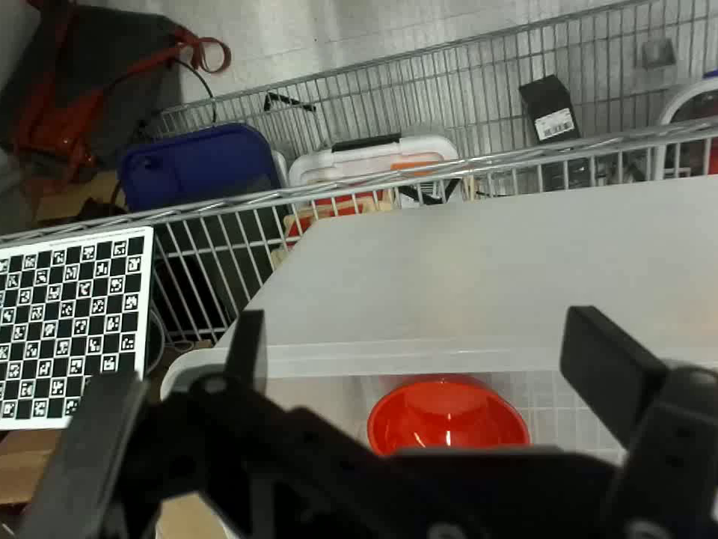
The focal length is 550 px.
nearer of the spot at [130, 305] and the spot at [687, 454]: spot at [687, 454]
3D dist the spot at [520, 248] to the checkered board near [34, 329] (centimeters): 51.3
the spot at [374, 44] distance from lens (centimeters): 114.9
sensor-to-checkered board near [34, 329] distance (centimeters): 58.2
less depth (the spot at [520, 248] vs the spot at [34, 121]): spot at [520, 248]
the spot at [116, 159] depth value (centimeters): 112.4
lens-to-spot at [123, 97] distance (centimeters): 116.3
